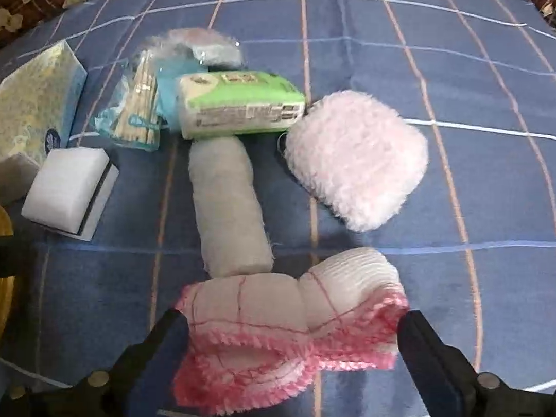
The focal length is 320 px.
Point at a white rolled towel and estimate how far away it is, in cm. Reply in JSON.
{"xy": [229, 204], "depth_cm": 15.4}
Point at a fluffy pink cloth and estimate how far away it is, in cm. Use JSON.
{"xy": [354, 158], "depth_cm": 15.4}
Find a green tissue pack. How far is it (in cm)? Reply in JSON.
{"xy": [236, 103], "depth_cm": 15.6}
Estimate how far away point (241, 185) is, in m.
0.16
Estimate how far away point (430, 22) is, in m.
0.25
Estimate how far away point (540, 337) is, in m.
0.14
